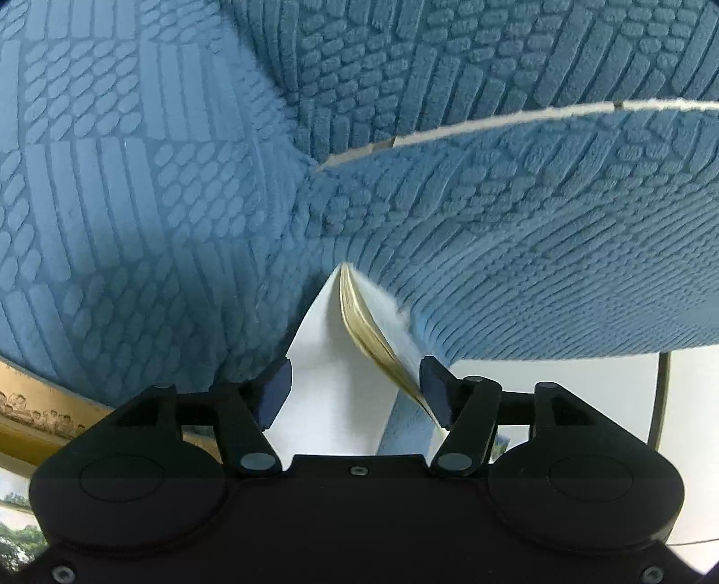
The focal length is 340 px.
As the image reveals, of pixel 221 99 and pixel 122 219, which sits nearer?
pixel 122 219

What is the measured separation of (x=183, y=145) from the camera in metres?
0.143

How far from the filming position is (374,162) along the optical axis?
0.197 meters

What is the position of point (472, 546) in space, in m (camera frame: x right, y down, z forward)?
(0.017, 0.040, 0.035)

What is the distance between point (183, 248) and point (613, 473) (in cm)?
18.1

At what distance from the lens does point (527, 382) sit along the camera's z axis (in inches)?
18.66

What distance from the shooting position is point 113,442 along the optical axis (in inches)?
2.02

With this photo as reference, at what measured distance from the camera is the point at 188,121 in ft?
0.467

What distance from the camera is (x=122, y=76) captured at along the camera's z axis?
0.350 feet

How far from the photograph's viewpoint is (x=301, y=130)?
0.665 ft

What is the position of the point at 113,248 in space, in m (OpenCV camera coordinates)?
(-0.109, -0.013, 0.117)

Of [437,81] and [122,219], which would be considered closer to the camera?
[122,219]

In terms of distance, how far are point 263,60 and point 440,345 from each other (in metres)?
0.378

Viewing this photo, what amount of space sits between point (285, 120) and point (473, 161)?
0.397ft

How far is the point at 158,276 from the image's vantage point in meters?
0.137

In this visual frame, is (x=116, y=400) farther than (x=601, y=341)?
No

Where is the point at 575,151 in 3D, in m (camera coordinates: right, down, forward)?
(0.103, -0.060, 0.125)

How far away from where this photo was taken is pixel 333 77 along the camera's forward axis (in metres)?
0.172

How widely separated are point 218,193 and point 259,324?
0.254 feet

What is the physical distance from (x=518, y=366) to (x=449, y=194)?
1.430 ft

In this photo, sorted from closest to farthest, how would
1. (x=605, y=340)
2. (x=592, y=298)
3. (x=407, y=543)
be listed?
(x=407, y=543), (x=592, y=298), (x=605, y=340)

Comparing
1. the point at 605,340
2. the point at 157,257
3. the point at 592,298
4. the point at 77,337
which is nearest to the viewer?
the point at 77,337

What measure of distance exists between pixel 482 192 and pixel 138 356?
0.188 metres
